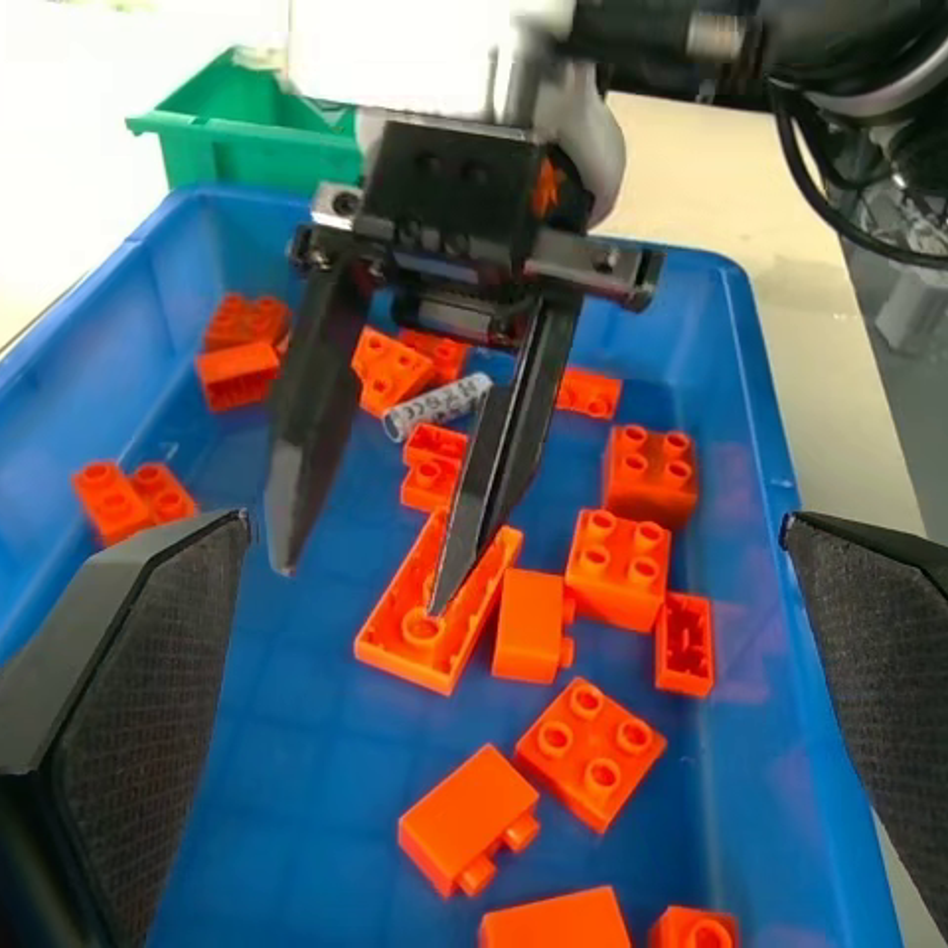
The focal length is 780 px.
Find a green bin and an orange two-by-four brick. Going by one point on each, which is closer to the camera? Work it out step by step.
Green bin: at (230, 127), depth ≈ 32.9 cm
Orange two-by-four brick: at (478, 810), depth ≈ 18.6 cm
Compare the depths: 18.6 < 32.9
Closer to the camera: orange two-by-four brick
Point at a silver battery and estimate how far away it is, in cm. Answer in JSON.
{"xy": [457, 399], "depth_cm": 29.5}
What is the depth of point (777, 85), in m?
0.241
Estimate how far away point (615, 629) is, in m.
0.240
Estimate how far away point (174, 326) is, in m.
0.307
